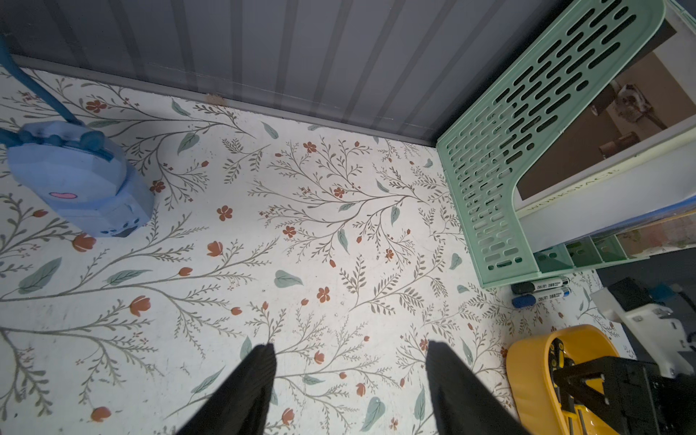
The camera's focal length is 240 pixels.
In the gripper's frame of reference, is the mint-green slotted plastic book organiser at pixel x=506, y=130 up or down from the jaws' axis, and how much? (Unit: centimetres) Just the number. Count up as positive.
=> 3.6
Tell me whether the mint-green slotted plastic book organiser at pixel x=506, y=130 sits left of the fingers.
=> No
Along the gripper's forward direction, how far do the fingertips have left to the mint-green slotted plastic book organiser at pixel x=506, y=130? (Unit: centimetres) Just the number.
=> 28.7
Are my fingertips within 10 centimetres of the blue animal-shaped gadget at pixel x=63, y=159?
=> No
